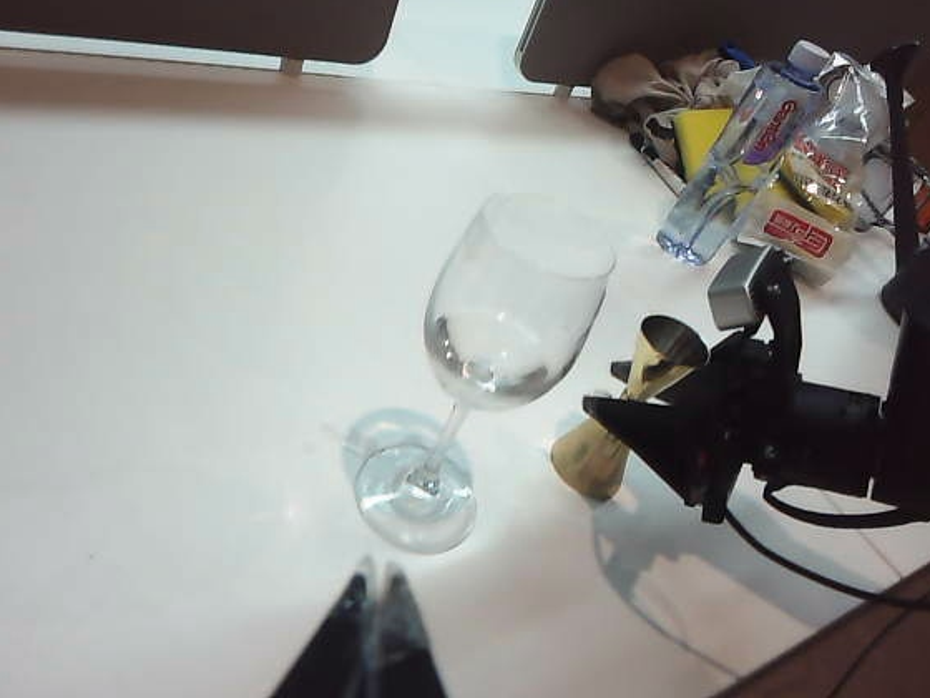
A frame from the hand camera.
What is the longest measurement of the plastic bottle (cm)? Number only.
23.3

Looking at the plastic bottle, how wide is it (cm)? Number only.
6.3

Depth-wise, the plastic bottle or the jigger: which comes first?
jigger

